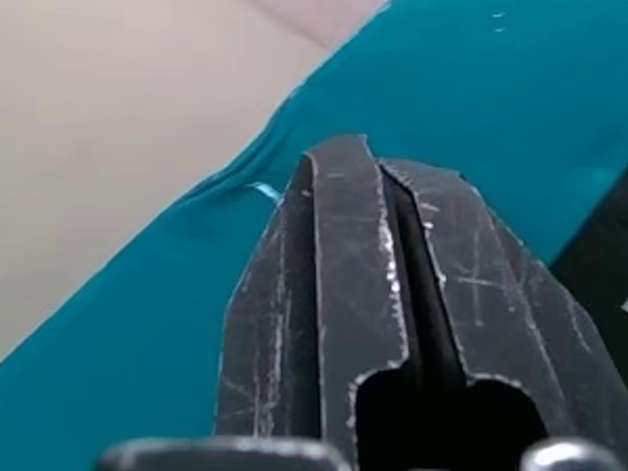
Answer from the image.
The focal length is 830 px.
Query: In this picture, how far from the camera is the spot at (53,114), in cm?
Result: ~25.7 centimeters
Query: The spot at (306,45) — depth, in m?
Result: ~0.255 meters
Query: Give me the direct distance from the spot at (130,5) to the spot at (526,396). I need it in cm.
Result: ~24.7 centimeters
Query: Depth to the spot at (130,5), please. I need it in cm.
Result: ~28.0 centimeters
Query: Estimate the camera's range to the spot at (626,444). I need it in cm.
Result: ~6.4 centimeters
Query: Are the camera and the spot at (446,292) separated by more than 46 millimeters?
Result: yes
